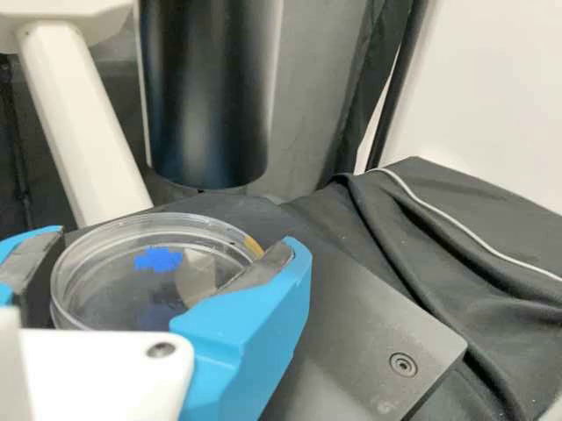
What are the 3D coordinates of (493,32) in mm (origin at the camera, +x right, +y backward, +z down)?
(393, -732, -338)

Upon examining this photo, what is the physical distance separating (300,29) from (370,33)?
0.664 feet

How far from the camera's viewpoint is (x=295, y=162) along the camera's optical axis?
39.28 inches

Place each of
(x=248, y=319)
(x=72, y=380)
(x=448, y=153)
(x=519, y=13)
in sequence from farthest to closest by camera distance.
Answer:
(x=448, y=153) > (x=519, y=13) > (x=248, y=319) > (x=72, y=380)

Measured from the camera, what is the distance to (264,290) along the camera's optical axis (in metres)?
0.091

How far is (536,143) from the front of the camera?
73.6cm

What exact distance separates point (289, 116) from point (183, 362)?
86.8cm

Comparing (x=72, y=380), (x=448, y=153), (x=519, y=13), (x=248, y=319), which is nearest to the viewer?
(x=72, y=380)

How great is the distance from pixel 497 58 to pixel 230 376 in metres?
0.854

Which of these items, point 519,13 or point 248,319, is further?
point 519,13

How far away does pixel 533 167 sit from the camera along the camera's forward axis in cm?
75.1

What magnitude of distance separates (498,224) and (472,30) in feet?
1.558

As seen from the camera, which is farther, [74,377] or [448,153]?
[448,153]

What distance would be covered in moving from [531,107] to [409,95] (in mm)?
256

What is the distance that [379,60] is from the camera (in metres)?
0.889

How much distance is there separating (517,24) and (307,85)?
0.412 metres

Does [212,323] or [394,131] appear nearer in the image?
[212,323]

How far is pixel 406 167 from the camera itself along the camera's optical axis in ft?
1.884

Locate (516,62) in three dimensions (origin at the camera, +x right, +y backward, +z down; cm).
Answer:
(43.1, -72.0, -27.5)

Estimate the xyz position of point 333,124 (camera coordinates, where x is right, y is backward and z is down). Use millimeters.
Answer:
(127, -998, -226)

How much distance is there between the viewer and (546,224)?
492 millimetres

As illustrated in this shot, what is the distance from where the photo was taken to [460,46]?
0.782 meters

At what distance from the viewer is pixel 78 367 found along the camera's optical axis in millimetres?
61
